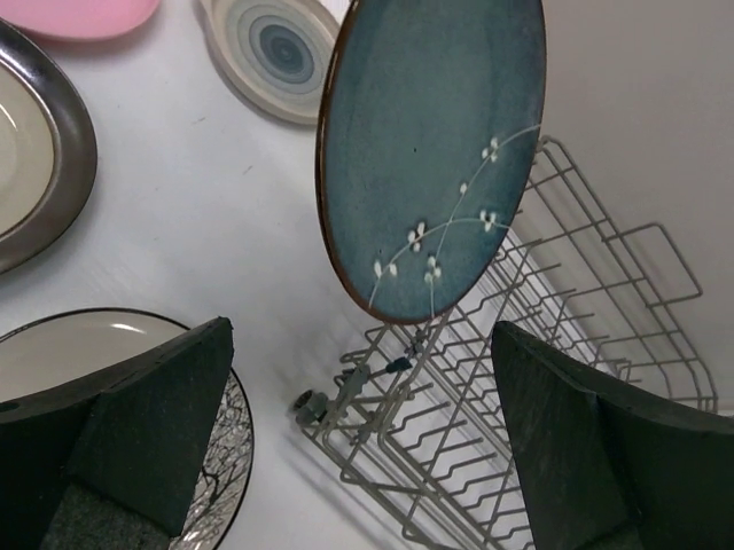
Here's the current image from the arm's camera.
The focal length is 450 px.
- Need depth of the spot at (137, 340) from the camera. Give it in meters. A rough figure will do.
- 0.36 meters
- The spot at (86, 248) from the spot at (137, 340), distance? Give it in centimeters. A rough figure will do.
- 8 centimeters
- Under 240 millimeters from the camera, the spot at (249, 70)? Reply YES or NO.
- NO
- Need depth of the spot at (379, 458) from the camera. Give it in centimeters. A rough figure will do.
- 47 centimeters
